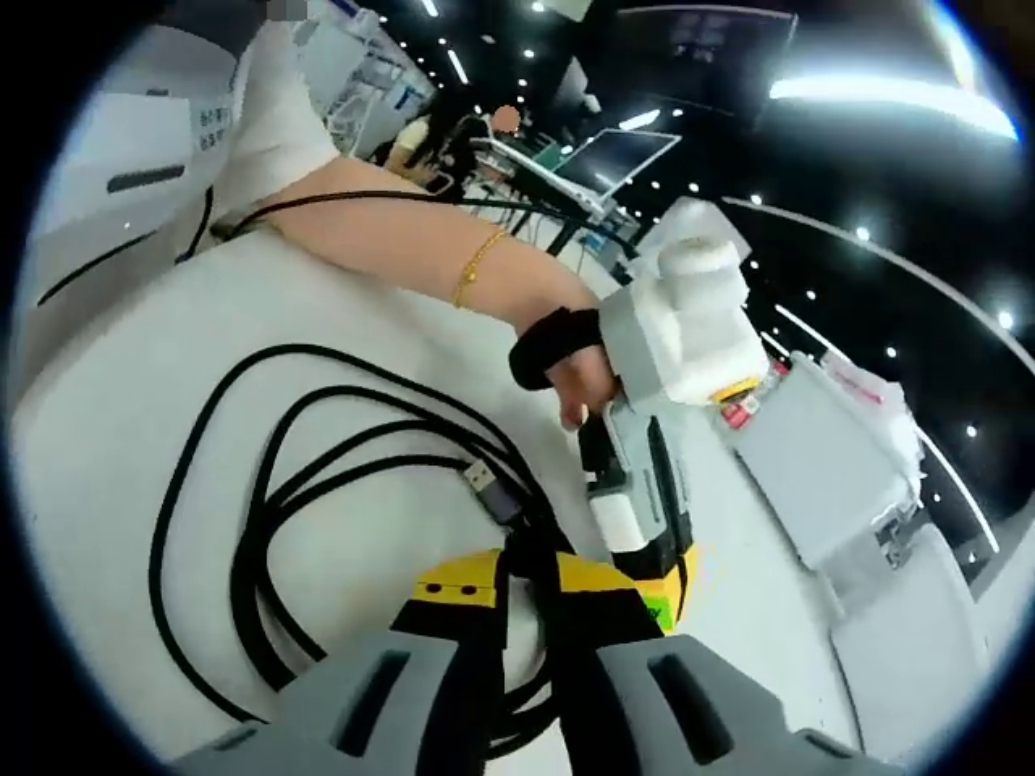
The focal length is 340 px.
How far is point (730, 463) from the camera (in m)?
0.586
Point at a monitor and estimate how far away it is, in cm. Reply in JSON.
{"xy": [616, 154], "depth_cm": 63.9}
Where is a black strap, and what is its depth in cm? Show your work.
Location: (555, 338)
Opposite edges: (537, 323), (566, 358)
Span in pixels = √((566 - 537)² + (358 - 323)²) = 45 px
Physical span ≈ 2.4 cm
Distance = focal length × physical span / span in pixels = 340 × 2.4 / 45 = 18.1 cm
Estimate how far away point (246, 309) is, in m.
0.132
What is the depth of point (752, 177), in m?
2.811
